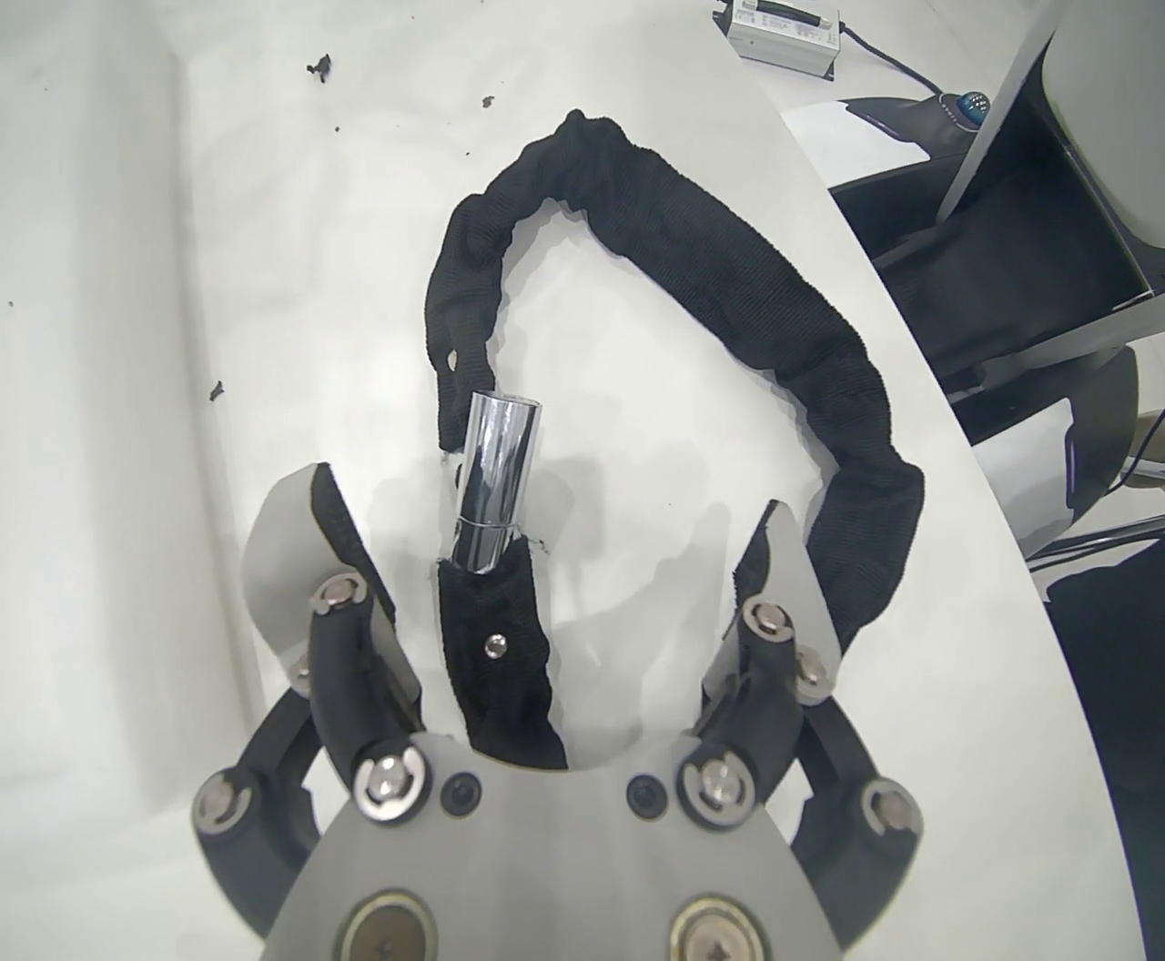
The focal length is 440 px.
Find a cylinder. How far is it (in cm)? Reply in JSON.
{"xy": [503, 425], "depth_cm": 11.0}
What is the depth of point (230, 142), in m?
0.167
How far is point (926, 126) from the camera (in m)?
0.479
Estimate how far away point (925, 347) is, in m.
0.464
